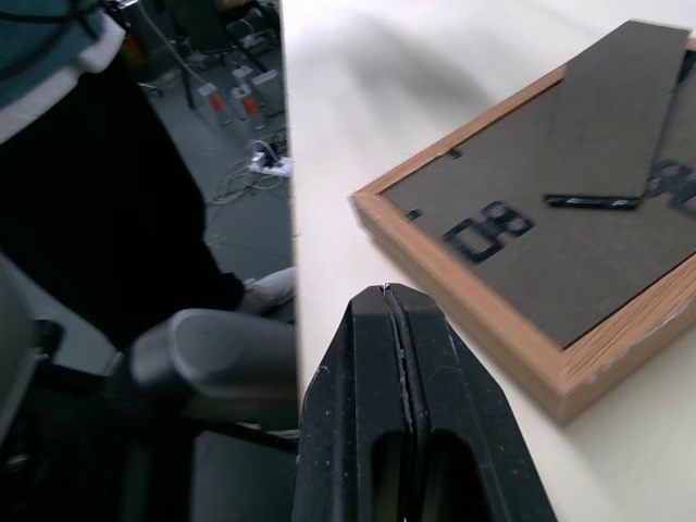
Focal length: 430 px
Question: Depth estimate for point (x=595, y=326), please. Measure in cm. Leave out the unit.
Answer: 11.6

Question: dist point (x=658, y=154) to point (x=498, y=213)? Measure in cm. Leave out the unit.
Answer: 6.2

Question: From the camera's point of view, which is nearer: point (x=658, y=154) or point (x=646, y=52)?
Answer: point (x=658, y=154)

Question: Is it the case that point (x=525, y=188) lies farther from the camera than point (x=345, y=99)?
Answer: No

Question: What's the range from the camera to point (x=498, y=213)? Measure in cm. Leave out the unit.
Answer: 15.9

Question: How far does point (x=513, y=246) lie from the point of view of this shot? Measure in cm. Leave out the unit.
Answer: 14.6

